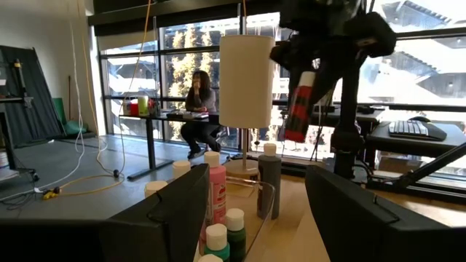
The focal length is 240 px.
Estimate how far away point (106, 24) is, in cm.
419.3
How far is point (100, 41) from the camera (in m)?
4.33
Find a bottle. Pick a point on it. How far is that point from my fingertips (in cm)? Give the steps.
Where the fingertips would meet: at (257, 174), depth ≈ 11.0 cm
Bottle: at (299, 109), depth ≈ 32.7 cm
Ahead = object depth - fingertip depth = 32.7 - 11.0 = 21.7 cm
Right of the fingertips ≈ 7.9 cm
Down from the fingertips ≈ -5.2 cm
Total distance = sqrt(ahead^2 + right^2 + down^2) = sqrt(21.7^2 + 7.9^2 + (-5.2)^2) = 23.7 cm
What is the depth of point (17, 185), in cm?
254.6
